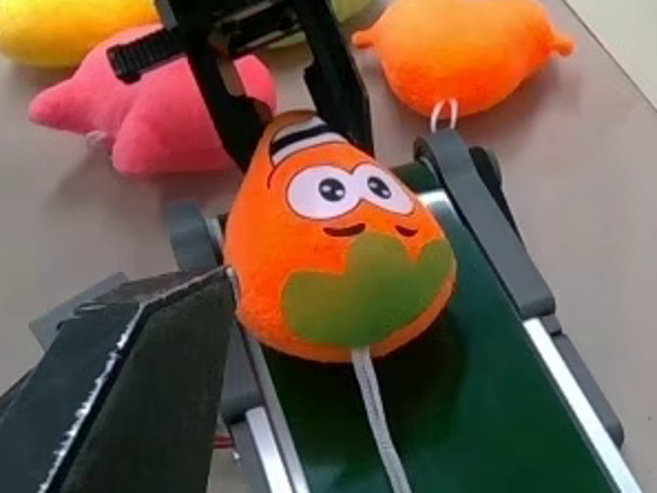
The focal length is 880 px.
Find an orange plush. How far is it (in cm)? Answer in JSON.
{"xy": [343, 264], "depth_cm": 21.8}
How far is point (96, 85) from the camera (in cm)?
38.1
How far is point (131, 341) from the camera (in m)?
0.07
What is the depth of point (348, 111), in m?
0.29
